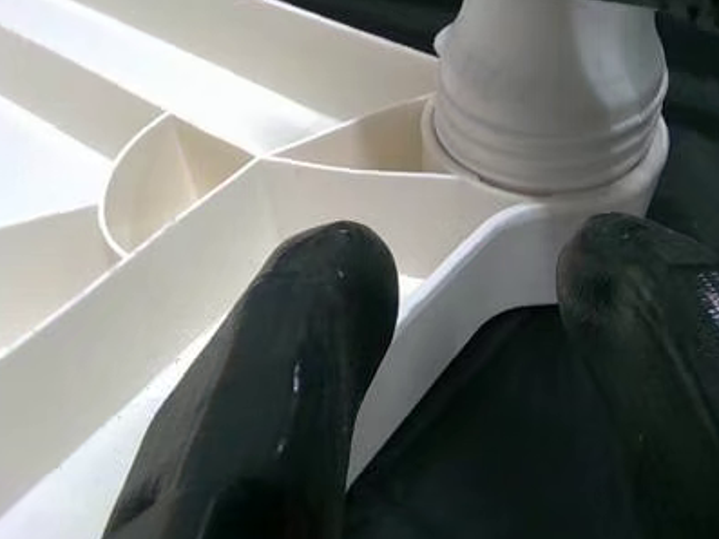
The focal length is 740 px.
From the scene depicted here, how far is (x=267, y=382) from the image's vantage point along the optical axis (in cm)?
6.3

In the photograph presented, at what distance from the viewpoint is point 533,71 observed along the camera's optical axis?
0.430 ft

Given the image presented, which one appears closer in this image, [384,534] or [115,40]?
[384,534]

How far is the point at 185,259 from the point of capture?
0.148 metres

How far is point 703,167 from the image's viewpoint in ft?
0.619

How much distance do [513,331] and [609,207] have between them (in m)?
0.034

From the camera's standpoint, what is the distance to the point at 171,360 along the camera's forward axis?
0.156 m

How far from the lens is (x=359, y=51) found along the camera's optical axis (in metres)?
0.187

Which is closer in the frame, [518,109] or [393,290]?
[393,290]

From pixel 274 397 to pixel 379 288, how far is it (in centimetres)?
3.5

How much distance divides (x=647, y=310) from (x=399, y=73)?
0.126 metres

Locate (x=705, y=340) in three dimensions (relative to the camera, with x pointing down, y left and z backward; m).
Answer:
(0.006, -0.030, -0.062)

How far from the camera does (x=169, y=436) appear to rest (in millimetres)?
64

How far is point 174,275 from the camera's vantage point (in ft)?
0.484

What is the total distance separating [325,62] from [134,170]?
0.063m

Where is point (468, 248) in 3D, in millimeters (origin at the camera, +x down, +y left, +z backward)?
(-4, -21, -141)

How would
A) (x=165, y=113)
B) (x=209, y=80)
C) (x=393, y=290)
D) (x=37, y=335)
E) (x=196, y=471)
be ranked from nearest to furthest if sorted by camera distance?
(x=196, y=471), (x=393, y=290), (x=37, y=335), (x=165, y=113), (x=209, y=80)

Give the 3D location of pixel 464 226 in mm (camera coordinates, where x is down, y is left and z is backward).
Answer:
(-9, -22, -154)

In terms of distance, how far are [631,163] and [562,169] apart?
16 millimetres

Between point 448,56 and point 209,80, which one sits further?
point 209,80

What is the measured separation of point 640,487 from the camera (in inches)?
2.95

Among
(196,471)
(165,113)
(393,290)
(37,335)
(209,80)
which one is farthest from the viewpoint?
(209,80)
